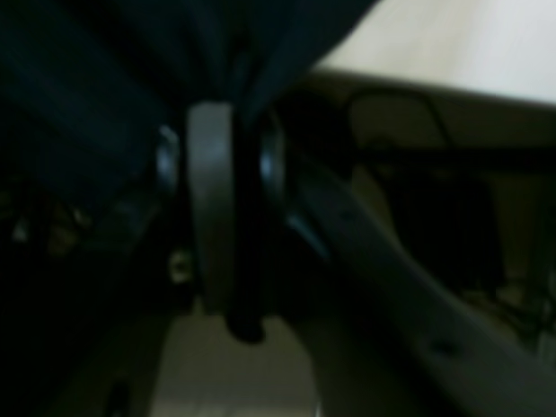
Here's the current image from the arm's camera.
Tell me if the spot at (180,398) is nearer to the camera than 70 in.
Yes
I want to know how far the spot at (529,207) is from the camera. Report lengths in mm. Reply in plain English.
The camera is separated from the spot at (529,207) by 998 mm.
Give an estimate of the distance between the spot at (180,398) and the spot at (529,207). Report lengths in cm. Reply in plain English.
The distance separating the spot at (180,398) and the spot at (529,207) is roughly 76.3 cm.
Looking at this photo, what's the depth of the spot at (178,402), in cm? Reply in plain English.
The camera sees the spot at (178,402) at a depth of 93.6 cm.
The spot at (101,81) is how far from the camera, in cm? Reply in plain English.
The spot at (101,81) lies at roughly 13.2 cm from the camera.
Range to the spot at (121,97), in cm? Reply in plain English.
Looking through the camera, the spot at (121,97) is about 13.3 cm away.
